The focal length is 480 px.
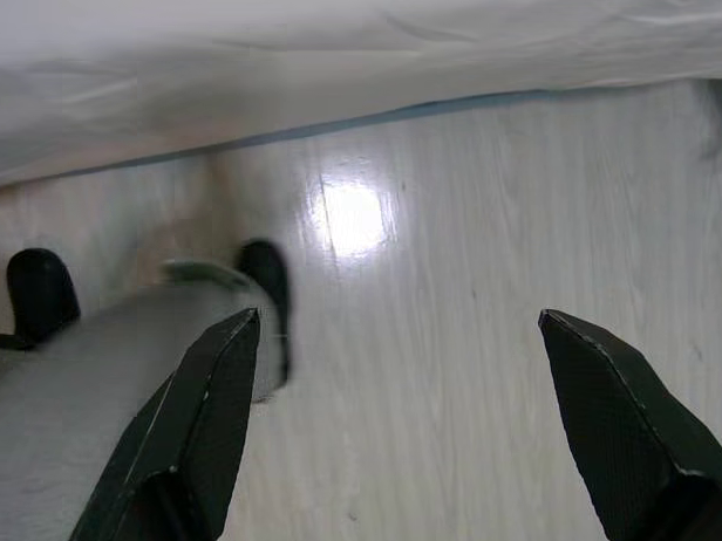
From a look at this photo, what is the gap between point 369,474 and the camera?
70.1 cm

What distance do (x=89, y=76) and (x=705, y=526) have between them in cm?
31.3

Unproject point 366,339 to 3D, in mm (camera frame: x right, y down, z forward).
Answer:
(7, 96, 671)

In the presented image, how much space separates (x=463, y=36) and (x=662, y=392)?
290 mm

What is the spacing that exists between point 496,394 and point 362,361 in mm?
207

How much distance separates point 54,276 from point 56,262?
18 millimetres

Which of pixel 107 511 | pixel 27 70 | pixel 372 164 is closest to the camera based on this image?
pixel 107 511

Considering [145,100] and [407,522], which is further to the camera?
[407,522]

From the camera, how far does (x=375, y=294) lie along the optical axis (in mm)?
662

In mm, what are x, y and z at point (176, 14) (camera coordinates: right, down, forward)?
(-89, -124, 227)

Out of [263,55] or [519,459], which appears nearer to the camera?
[263,55]

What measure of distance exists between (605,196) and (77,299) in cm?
72.3

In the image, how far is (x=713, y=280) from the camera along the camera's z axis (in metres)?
0.724

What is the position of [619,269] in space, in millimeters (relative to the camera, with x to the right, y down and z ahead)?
(381, -1, 700)

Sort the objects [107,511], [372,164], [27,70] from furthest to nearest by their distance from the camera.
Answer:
1. [372,164]
2. [27,70]
3. [107,511]

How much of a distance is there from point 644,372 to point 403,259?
577 millimetres

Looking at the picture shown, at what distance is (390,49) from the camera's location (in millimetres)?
307

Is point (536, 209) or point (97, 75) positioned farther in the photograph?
point (536, 209)

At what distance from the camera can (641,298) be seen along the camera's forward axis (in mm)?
712

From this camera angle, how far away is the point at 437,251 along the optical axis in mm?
657

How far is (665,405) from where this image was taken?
0.248ft

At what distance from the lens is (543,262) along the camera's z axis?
27.10 inches

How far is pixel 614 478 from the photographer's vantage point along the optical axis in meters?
0.080
